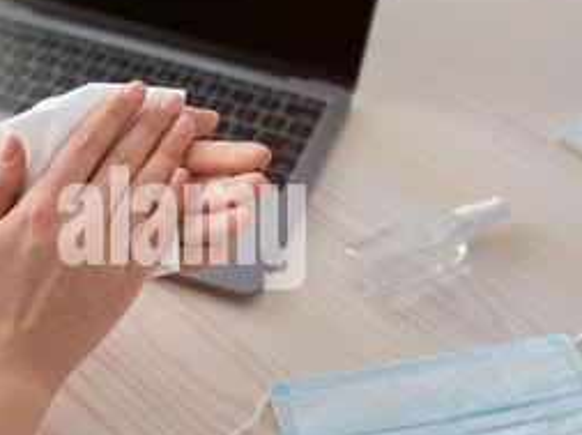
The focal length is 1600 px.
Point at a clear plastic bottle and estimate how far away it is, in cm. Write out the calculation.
Position in the image: (422, 247)
Edge pixels: (355, 279), (507, 205)
Apparent size = √((507 - 355)² + (279 - 205)²) = 169 px
Physical size ≈ 9.2 cm
Distance from the camera = focal length · physical size / apparent size = 1600 · 9.2 / 169 = 87.1 cm
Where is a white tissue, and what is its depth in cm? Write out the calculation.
Position in the image: (60, 125)
Edge pixels: (37, 104), (178, 242)
Apparent size = √((178 - 37)² + (242 - 104)²) = 197 px
Physical size ≈ 9.8 cm
Distance from the camera = focal length · physical size / apparent size = 1600 · 9.8 / 197 = 79.6 cm
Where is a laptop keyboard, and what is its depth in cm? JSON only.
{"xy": [77, 63], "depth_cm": 96.4}
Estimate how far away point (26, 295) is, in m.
0.76
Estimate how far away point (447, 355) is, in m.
0.81
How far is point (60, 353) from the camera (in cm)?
76.2
